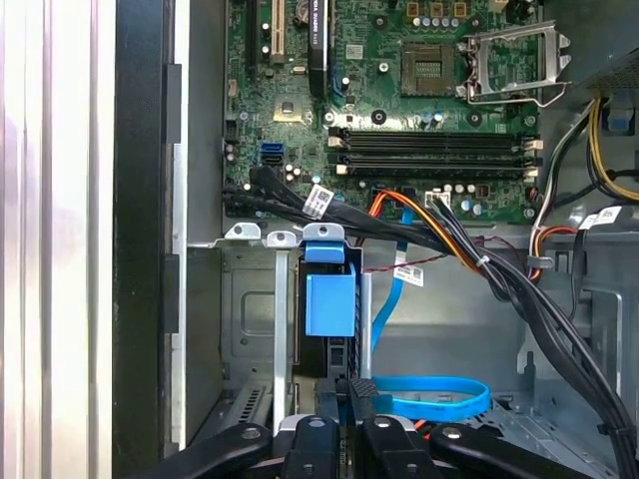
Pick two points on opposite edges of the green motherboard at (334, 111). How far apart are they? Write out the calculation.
Actual size ≈ 24.2 cm
Opposite edges: (226, 111), (536, 111)
Size in the image = 536 - 226 = 310 px
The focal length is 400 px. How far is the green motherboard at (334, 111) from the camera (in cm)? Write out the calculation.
Distance = focal length * actual size / size in the image = 400 * 24.2 / 310 = 31.2 cm
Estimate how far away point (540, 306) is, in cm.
22.6
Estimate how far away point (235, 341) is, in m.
0.323
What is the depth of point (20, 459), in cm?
32.8
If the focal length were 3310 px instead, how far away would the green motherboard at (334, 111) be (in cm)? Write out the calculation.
Distance = focal length * actual size / size in the image = 3310 * 24.2 / 310 = 258.4 cm
